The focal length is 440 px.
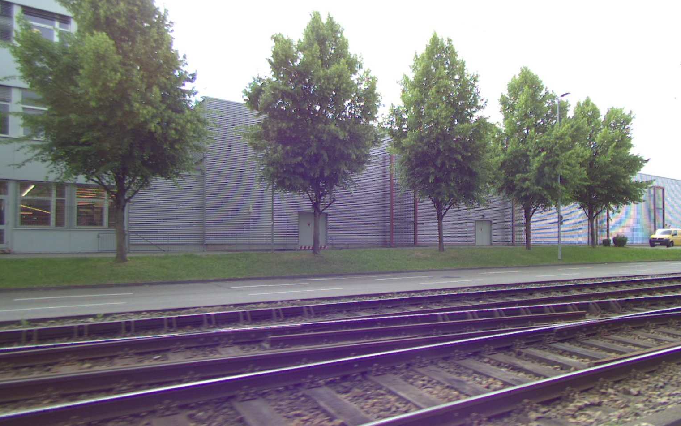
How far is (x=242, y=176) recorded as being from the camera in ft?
94.2

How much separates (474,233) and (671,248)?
53.3ft

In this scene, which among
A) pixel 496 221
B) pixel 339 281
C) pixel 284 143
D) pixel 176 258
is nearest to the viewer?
pixel 339 281

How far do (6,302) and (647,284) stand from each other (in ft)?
53.4

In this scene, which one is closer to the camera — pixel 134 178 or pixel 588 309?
pixel 588 309

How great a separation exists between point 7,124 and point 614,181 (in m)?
41.1

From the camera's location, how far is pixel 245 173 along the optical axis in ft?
94.4

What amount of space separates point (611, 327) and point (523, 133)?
2819 centimetres

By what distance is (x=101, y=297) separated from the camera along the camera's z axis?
11.3 metres

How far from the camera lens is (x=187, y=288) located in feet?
45.2

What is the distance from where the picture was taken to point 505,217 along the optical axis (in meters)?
42.5

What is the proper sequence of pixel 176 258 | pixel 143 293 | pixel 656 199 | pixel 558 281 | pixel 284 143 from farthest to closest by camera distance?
pixel 656 199 > pixel 284 143 > pixel 176 258 > pixel 558 281 > pixel 143 293

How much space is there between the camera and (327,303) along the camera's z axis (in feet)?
28.1

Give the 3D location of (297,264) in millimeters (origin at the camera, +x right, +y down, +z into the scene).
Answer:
(-2076, 2398, 21153)

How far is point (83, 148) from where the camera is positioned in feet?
55.0

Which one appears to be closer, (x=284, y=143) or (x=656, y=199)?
(x=284, y=143)

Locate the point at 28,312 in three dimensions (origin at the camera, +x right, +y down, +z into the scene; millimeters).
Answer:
(-6008, 1844, 8542)

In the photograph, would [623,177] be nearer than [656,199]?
Yes

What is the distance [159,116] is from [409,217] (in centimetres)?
2259

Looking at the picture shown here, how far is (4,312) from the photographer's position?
8641 millimetres

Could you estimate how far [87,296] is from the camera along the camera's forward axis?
1175 cm

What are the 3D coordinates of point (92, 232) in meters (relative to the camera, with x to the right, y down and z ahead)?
(-13.57, 1.03, 24.24)

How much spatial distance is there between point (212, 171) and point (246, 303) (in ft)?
67.2
